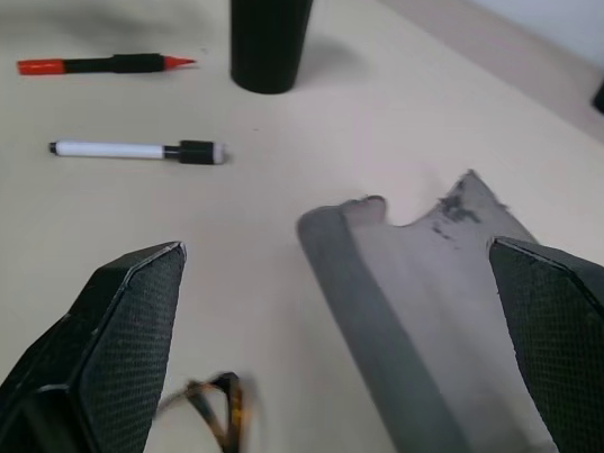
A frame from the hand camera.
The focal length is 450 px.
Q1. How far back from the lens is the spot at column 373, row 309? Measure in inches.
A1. 7.8 inches

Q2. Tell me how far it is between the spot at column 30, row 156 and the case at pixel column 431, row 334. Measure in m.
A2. 0.259 meters

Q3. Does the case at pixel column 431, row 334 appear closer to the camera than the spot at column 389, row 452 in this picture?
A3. no

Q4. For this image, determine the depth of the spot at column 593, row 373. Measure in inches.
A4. 2.6 inches

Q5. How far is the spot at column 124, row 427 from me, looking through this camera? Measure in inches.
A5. 2.7 inches

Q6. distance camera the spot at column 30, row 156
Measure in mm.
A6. 273 millimeters

